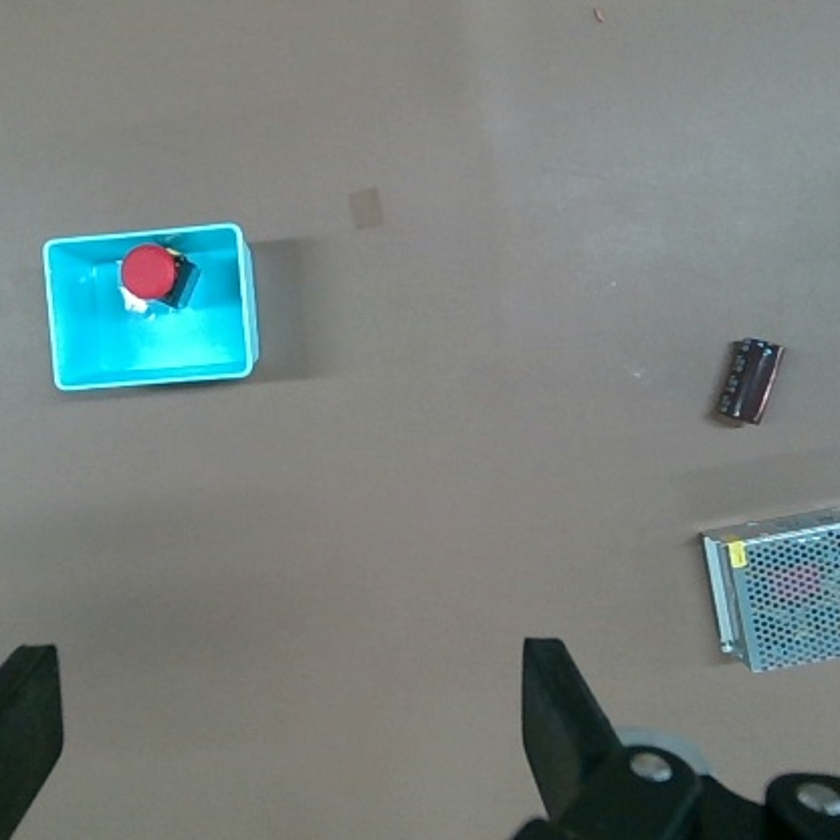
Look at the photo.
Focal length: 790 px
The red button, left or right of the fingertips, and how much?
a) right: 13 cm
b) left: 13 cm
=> b)
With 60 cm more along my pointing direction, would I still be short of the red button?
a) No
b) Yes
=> a)
